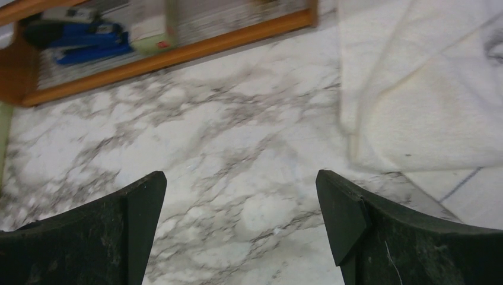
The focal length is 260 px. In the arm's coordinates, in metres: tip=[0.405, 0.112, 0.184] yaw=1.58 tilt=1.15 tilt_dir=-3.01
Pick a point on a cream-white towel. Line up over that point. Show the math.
Cream-white towel: at (427, 89)
Going straight down, the gripper lands at: (284, 194)
Offset right in the image ≈ 0.156 m
Offset up in the image ≈ 0.098 m
Image right, in the arm's axes = (cos(yaw), sin(yaw)) = (cos(1.58), sin(1.58)) = (-0.009, 1.000)
Image up, in the arm's axes = (-sin(yaw), cos(yaw)) = (-1.000, -0.009)
Move = offset right · image right + offset up · image up = 0.156 · (-0.009, 1.000) + 0.098 · (-1.000, -0.009) = (-0.099, 0.155) m
Goal = tip + move = (0.405, 0.112) + (-0.099, 0.155) = (0.306, 0.267) m
Length of the move = √((-0.099)² + 0.155²) = 0.184 m
Lined up already (within 0.02 m)? 0.184 ≥ 0.02, so no
